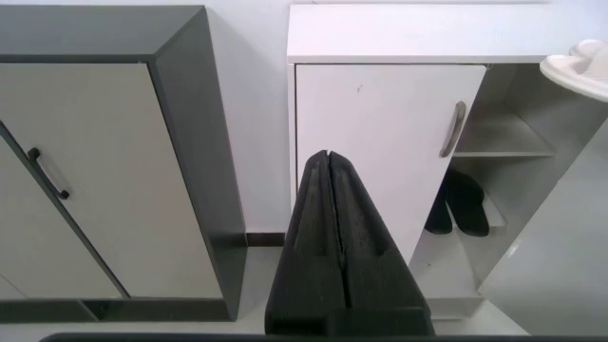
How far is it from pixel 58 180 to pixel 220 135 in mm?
309

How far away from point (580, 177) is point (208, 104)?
683 mm

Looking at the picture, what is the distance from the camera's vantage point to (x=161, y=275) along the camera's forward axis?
2.318 feet

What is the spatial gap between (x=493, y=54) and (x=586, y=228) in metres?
0.401

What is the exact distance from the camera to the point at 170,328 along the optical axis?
2.762ft

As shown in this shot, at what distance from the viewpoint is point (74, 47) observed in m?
0.399

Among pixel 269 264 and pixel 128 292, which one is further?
pixel 269 264

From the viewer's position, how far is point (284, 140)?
789 mm

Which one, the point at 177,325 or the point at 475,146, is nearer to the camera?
the point at 475,146

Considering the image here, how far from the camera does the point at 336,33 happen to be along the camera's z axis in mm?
455

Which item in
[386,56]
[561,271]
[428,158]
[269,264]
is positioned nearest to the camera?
[386,56]

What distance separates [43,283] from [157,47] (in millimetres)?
668

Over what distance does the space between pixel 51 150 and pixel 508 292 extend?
95.5cm

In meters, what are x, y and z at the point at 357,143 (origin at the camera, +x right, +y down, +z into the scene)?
(0.083, -0.049, 0.477)

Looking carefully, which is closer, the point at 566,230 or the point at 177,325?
the point at 566,230

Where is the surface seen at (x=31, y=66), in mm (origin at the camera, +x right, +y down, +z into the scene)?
(-343, -139, 389)

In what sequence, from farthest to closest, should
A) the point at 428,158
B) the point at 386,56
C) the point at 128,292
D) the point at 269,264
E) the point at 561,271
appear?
the point at 269,264 → the point at 128,292 → the point at 561,271 → the point at 428,158 → the point at 386,56

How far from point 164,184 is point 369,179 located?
1.135 ft

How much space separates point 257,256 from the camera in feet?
3.398

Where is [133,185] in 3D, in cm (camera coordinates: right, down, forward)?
(-28.9, 1.6, 52.6)

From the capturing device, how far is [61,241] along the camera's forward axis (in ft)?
2.037

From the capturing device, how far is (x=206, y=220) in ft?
2.010

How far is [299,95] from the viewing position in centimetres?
42.6
